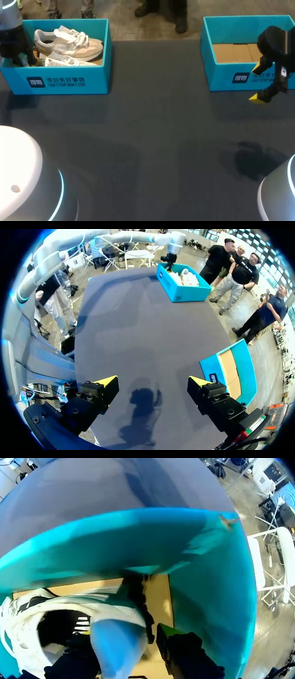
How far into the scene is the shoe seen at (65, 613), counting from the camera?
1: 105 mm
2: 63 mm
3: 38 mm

1: 105 mm

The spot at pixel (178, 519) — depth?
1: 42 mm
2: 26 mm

1: 42 mm

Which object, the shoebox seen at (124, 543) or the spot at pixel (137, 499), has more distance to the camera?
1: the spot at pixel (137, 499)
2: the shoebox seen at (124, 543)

1: the spot at pixel (137, 499)

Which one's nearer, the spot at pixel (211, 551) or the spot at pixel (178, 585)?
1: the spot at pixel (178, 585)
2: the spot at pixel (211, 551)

2: the spot at pixel (211, 551)

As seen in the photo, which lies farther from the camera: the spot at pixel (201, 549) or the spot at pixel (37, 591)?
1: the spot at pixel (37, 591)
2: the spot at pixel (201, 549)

1: the spot at pixel (37, 591)

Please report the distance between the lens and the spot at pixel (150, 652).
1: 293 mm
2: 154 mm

2: 154 mm

